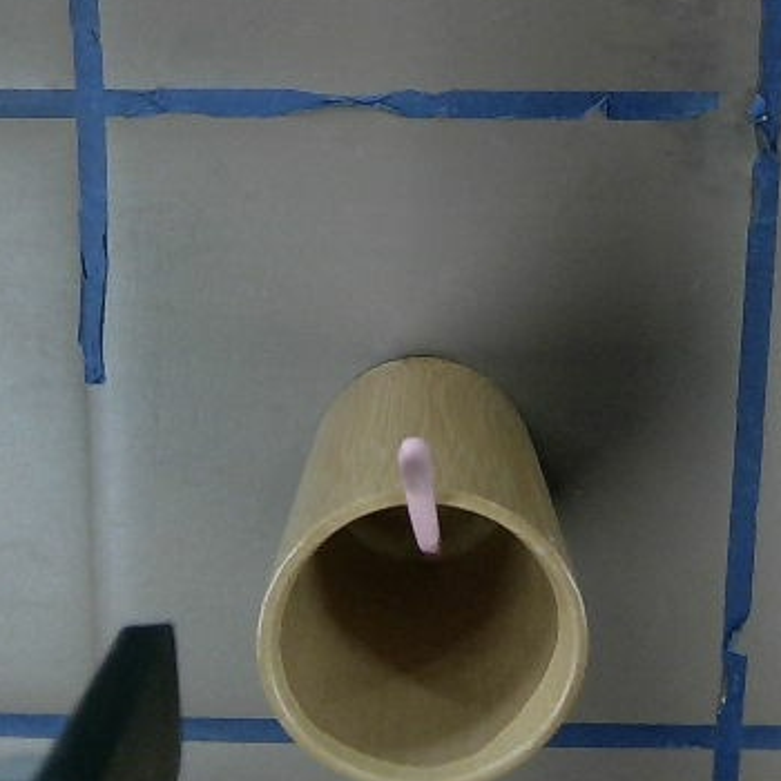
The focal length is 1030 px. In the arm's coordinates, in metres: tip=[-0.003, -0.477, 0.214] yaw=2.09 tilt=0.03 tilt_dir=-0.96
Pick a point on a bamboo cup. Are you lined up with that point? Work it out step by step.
Bamboo cup: pixel (418, 672)
Going straight down, the gripper lands at: (469, 450)
Error right in the picture ~ -0.015 m
Error up in the picture ~ -0.075 m
Picture right, in the arm's axes = (cos(yaw), sin(yaw)) = (cos(2.09), sin(2.09)) = (-0.496, 0.868)
Picture up, in the arm's axes = (-sin(yaw), cos(yaw)) = (-0.868, -0.496)
Move = error right * picture right + error up * picture up = -0.015 * (-0.496, 0.868) + (-0.075) * (-0.868, -0.496) = (0.073, 0.024) m
Target = tip + move = (-0.003, -0.477) + (0.073, 0.024) = (0.070, -0.453) m
Length of the move = sqrt(0.073**2 + 0.024**2) = 0.077 m
Lined up (within 0.02 m)? 0.077 >= 0.02, so no
